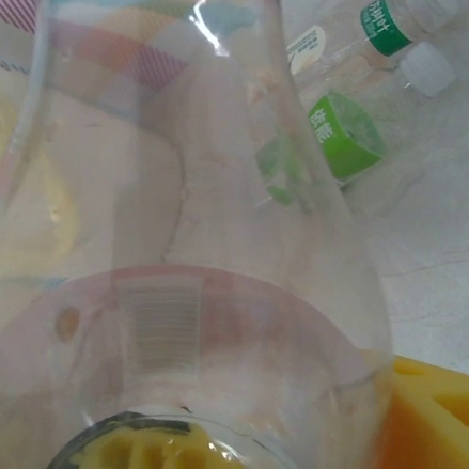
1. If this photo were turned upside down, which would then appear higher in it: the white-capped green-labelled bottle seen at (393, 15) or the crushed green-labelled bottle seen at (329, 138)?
The crushed green-labelled bottle.
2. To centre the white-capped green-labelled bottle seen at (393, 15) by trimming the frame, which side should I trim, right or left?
Left.
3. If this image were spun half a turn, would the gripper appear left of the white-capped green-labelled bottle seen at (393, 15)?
No.
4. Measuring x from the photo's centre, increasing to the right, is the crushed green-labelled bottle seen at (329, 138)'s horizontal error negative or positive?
Positive.
